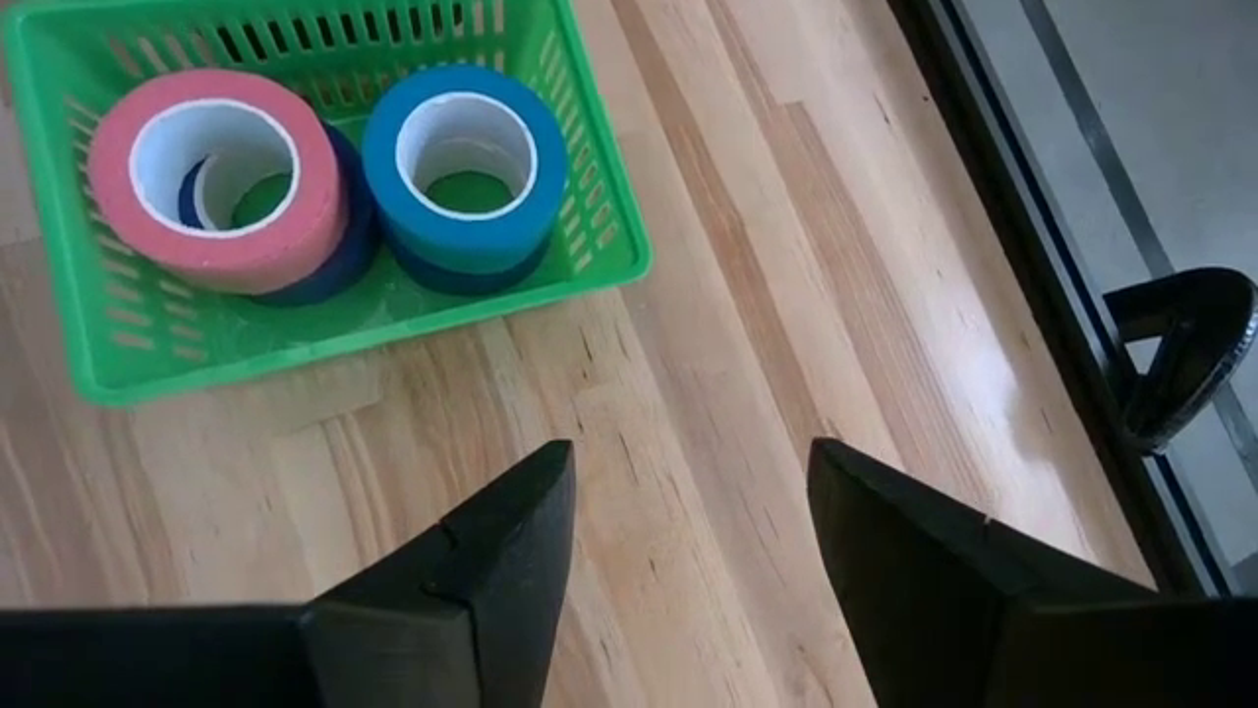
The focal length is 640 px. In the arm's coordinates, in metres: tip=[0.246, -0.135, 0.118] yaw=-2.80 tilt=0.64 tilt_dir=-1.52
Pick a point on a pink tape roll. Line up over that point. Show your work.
Pink tape roll: pixel (217, 177)
Spot straight below the gripper: (594, 491)
Error right in the image ~ -0.129 m
Error up in the image ~ 0.095 m
Image right, in the arm's axes = (cos(yaw), sin(yaw)) = (cos(-2.80), sin(-2.80)) = (-0.942, -0.335)
Image up, in the arm's axes = (-sin(yaw), cos(yaw)) = (0.335, -0.942)
Move = error right * image right + error up * image up = -0.129 * (-0.942, -0.335) + 0.095 * (0.335, -0.942) = (0.153, -0.046) m
New position = tip + move = (0.246, -0.135) + (0.153, -0.046) = (0.399, -0.181) m
Length of the move = sqrt(0.153**2 + (-0.046)**2) = 0.160 m
Already lined up (within 0.02 m)? 0.160 >= 0.02, so no
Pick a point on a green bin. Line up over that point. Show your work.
Green bin: pixel (588, 256)
Spot straight below the gripper: (594, 491)
Error right in the image ~ -0.009 m
Error up in the image ~ 0.081 m
Image right, in the arm's axes = (cos(yaw), sin(yaw)) = (cos(-2.80), sin(-2.80)) = (-0.942, -0.335)
Image up, in the arm's axes = (-sin(yaw), cos(yaw)) = (0.335, -0.942)
Move = error right * image right + error up * image up = -0.009 * (-0.942, -0.335) + 0.081 * (0.335, -0.942) = (0.036, -0.073) m
New position = tip + move = (0.246, -0.135) + (0.036, -0.073) = (0.282, -0.208) m
Length of the move = sqrt(0.036**2 + (-0.073)**2) = 0.081 m
Already lined up (within 0.02 m)? 0.081 >= 0.02, so no
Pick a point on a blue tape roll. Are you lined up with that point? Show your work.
Blue tape roll: pixel (462, 168)
Spot straight below the gripper: (594, 491)
Error right in the image ~ -0.055 m
Error up in the image ~ 0.115 m
Image right, in the arm's axes = (cos(yaw), sin(yaw)) = (cos(-2.80), sin(-2.80)) = (-0.942, -0.335)
Image up, in the arm's axes = (-sin(yaw), cos(yaw)) = (0.335, -0.942)
Move = error right * image right + error up * image up = -0.055 * (-0.942, -0.335) + 0.115 * (0.335, -0.942) = (0.090, -0.090) m
New position = tip + move = (0.246, -0.135) + (0.090, -0.090) = (0.336, -0.225) m
Length of the move = sqrt(0.090**2 + (-0.090)**2) = 0.127 m
Lined up (within 0.02 m)? 0.127 >= 0.02, so no
